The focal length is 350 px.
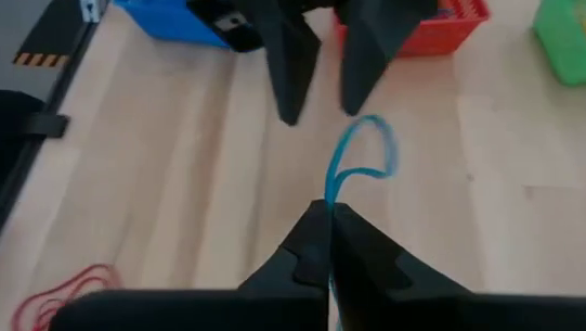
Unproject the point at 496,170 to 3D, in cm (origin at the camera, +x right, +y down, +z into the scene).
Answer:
(18.6, 0.5, 31.6)

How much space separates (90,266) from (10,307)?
0.066m

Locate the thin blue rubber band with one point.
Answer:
(364,160)

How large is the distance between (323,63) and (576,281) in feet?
0.985

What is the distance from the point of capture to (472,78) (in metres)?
0.362

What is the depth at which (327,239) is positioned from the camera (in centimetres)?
8.0

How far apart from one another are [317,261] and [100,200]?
319mm

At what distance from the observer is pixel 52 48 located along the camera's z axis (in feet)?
5.110

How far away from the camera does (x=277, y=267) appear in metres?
0.066

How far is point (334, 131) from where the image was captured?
345 millimetres

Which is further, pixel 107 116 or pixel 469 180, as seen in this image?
pixel 107 116

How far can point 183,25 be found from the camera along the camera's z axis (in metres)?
0.377

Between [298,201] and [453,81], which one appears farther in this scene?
[453,81]

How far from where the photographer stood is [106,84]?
1.278 feet

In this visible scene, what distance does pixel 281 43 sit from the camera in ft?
0.582

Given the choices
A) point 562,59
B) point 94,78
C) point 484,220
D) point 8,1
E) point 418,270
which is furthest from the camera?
point 8,1

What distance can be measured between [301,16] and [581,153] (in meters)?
0.297

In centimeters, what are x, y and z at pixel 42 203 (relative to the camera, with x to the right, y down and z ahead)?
(-23.4, 3.5, 33.1)
